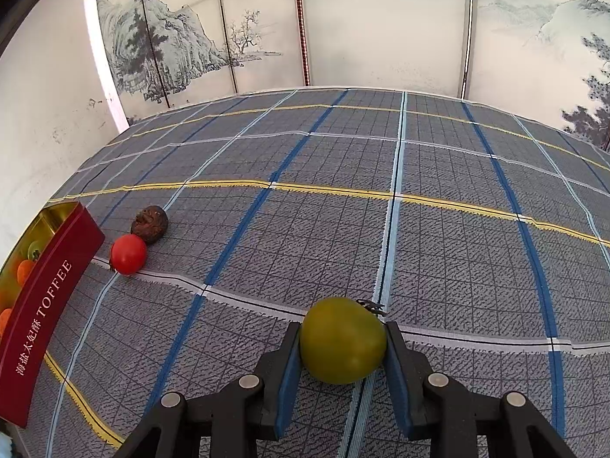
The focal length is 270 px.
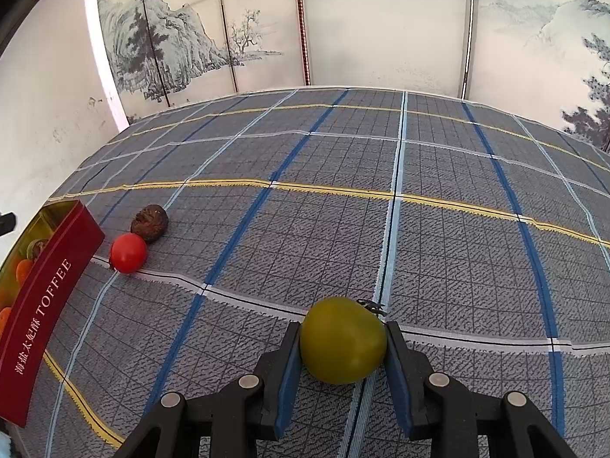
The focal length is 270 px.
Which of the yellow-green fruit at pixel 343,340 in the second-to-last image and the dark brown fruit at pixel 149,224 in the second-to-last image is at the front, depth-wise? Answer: yellow-green fruit
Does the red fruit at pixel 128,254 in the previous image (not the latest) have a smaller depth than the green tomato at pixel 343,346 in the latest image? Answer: no
